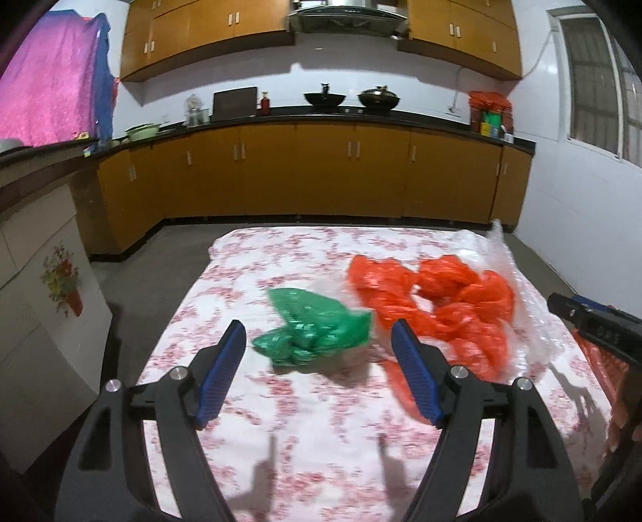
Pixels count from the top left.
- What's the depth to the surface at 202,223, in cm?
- Approx. 178.4 cm
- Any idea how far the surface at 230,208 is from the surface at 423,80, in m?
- Approx. 1.957 m
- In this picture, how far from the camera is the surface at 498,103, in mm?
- Approx. 1387 mm
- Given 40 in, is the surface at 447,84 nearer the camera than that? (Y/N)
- N
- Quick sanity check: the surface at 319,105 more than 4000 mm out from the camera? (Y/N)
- N
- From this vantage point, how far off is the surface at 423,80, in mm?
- Approx. 1568 mm
